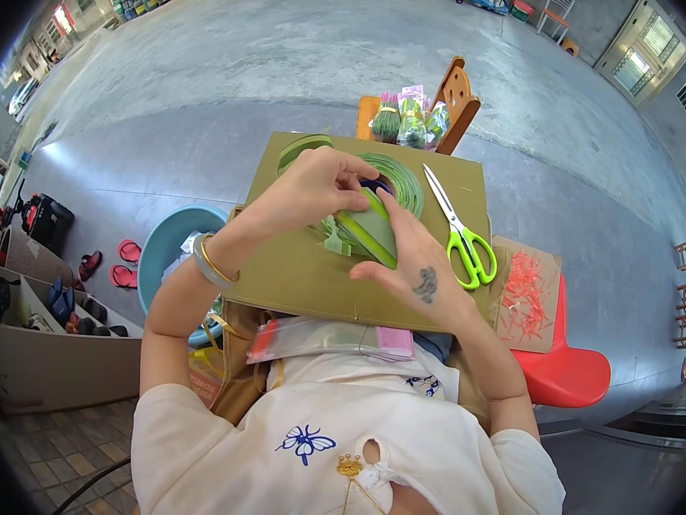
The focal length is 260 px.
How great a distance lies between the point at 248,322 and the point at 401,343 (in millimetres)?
277

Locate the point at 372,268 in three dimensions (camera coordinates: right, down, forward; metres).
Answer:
(0.029, 0.010, 0.257)

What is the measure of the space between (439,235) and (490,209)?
0.761 meters

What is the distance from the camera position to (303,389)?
25.3 centimetres

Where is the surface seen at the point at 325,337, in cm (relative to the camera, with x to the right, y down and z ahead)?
(-3.0, 13.0, 41.8)

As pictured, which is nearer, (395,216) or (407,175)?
(395,216)

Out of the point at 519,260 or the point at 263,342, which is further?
the point at 519,260

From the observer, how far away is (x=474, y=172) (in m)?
0.471

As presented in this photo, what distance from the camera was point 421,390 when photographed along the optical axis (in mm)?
340

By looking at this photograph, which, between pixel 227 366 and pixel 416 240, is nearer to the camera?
pixel 416 240

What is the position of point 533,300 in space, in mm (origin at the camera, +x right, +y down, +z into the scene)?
(520, 119, 577)

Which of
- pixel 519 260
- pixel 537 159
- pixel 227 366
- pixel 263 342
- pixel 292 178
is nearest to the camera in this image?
pixel 292 178

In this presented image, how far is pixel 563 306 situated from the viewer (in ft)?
1.864

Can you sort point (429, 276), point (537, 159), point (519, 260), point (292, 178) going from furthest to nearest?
point (537, 159) → point (519, 260) → point (429, 276) → point (292, 178)

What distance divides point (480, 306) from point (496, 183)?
89.7 cm

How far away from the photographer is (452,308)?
0.777 ft

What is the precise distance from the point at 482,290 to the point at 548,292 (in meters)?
0.386

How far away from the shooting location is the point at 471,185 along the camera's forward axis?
46.4cm

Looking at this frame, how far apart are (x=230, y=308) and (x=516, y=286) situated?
0.681 metres

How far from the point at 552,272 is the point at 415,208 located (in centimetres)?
54.1

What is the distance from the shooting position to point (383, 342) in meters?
0.355

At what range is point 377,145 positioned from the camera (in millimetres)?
508

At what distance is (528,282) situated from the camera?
0.584 m
